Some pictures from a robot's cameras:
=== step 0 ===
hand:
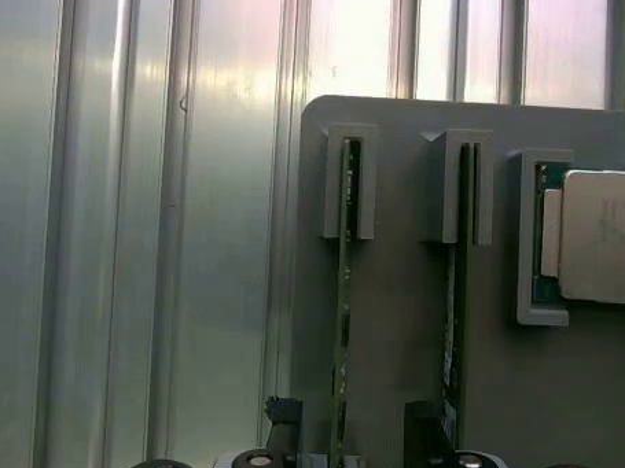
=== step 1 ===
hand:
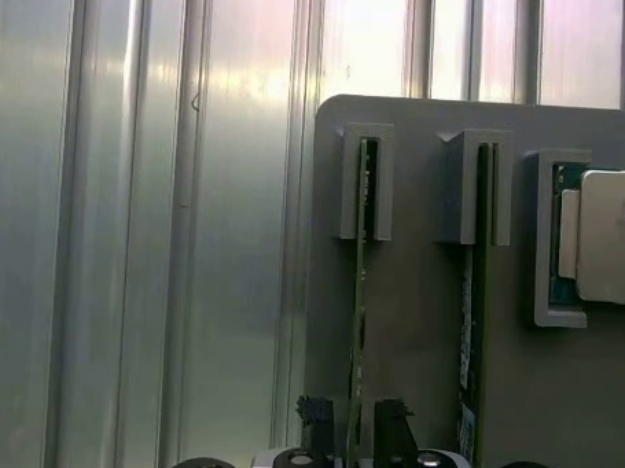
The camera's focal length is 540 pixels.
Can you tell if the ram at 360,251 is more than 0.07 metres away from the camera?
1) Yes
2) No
1)
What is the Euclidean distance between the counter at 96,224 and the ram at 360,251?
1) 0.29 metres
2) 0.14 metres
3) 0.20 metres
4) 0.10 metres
4)
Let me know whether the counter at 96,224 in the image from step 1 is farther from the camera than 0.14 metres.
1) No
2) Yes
2)
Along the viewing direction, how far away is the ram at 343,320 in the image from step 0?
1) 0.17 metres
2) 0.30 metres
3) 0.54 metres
1)
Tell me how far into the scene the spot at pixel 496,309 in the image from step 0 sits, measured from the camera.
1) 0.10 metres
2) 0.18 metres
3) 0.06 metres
2)
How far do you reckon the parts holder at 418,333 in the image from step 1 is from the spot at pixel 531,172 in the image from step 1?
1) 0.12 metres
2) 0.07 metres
2)
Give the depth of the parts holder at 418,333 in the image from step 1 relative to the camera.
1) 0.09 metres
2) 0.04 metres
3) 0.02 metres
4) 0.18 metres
4)
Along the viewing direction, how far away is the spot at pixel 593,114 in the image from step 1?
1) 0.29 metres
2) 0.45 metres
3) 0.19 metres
3)
